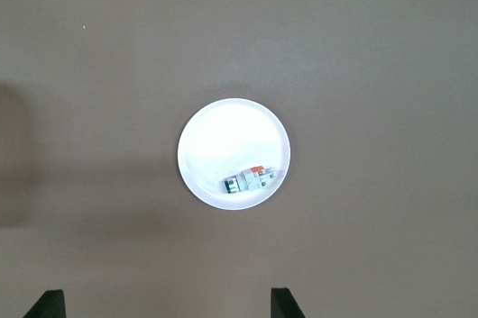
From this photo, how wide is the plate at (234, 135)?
Looks like 18.6 centimetres.
